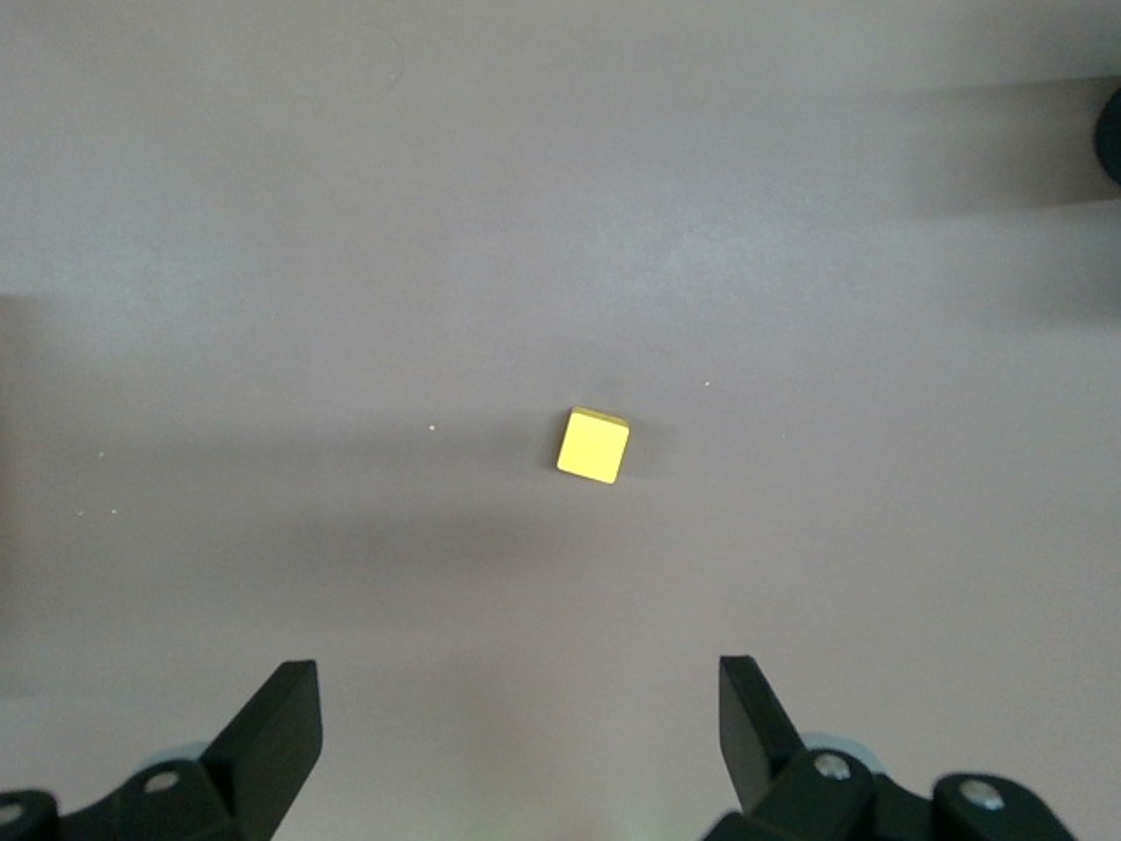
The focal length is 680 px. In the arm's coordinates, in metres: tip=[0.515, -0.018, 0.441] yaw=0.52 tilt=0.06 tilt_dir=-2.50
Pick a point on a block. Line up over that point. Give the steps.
Block: pixel (594, 447)
Where the gripper would land: (576, 436)
Offset right in the picture ~ 0.014 m
Offset up in the picture ~ -0.009 m
Picture right, in the arm's axes = (cos(yaw), sin(yaw)) = (cos(0.52), sin(0.52)) = (0.868, 0.497)
Picture up, in the arm's axes = (-sin(yaw), cos(yaw)) = (-0.497, 0.868)
Move = offset right * picture right + offset up * picture up = 0.014 * (0.868, 0.497) + (-0.009) * (-0.497, 0.868) = (0.017, -0.001) m
New position = tip + move = (0.515, -0.018) + (0.017, -0.001) = (0.532, -0.019) m
Length of the move = sqrt(0.017**2 + (-0.001)**2) = 0.017 m
Lined up to begin with (within 0.02 m)? 0.017 < 0.02, so yes
